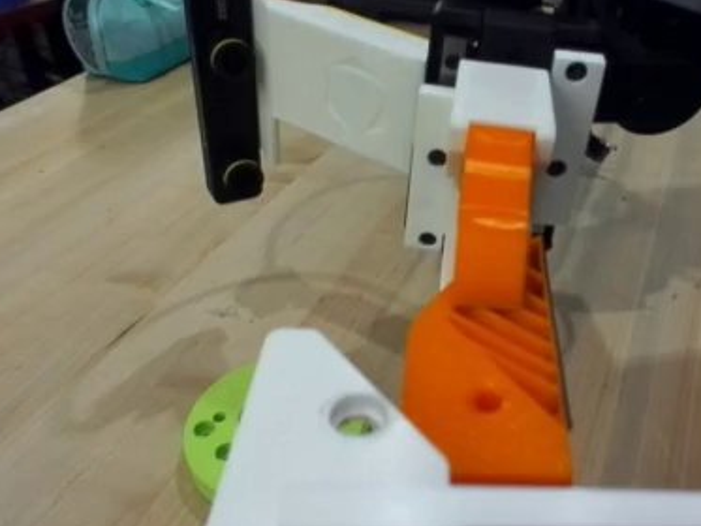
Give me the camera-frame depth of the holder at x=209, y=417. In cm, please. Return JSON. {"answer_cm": 34.7}
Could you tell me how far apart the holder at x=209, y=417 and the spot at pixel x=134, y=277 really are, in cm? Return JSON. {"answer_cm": 15.5}
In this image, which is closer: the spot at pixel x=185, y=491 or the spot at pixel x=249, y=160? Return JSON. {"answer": "spot at pixel x=249, y=160"}
